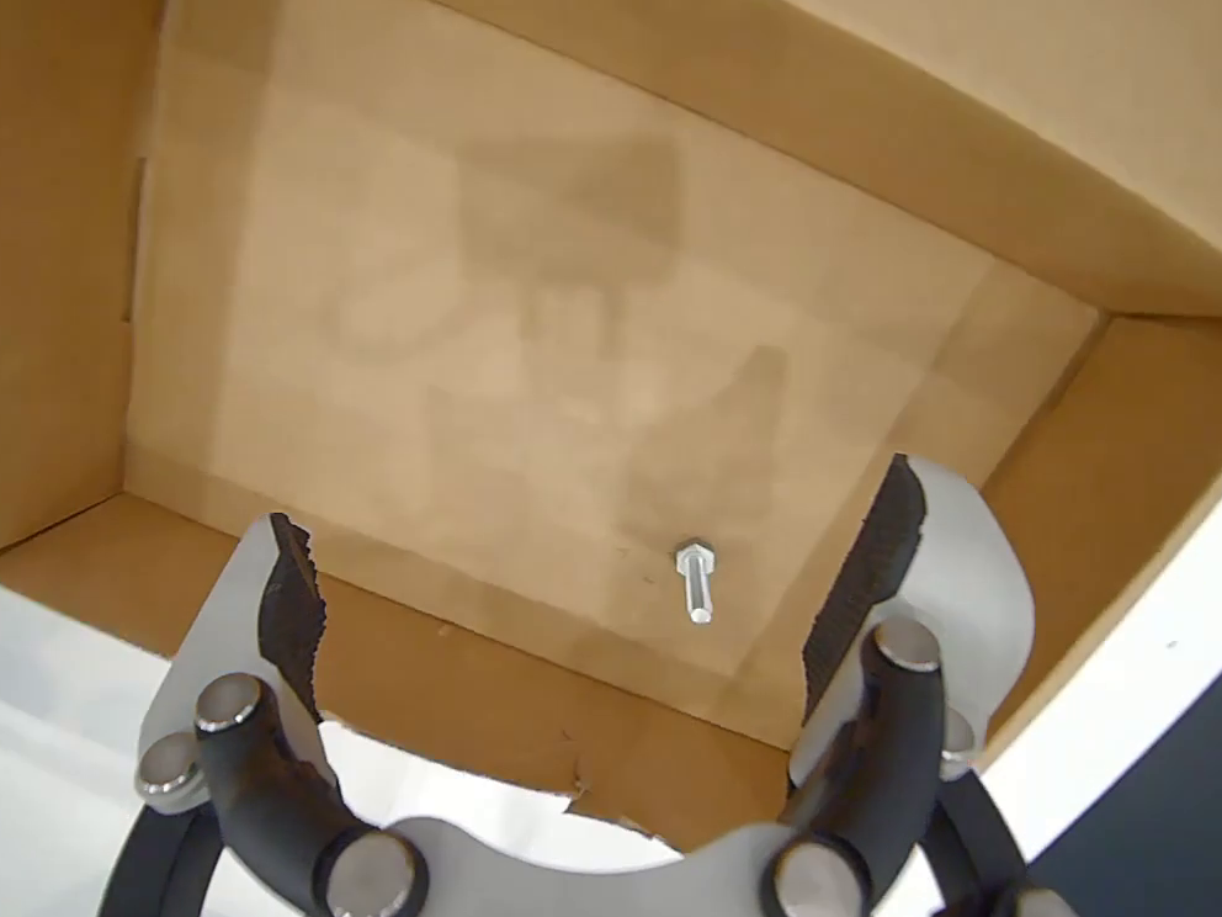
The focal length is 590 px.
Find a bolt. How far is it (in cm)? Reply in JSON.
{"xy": [694, 579], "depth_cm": 20.7}
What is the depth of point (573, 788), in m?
0.196
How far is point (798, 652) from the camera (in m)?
0.230
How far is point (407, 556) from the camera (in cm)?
23.3
